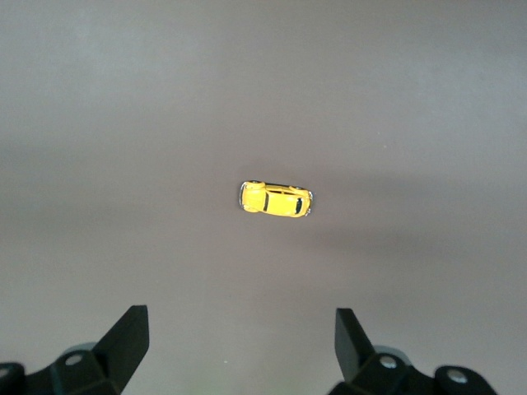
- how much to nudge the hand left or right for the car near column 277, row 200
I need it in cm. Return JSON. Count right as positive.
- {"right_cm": 3.1}
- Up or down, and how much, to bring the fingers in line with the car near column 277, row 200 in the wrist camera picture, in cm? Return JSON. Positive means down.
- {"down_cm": -2.1}
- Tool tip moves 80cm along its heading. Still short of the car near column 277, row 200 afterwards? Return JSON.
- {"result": false}
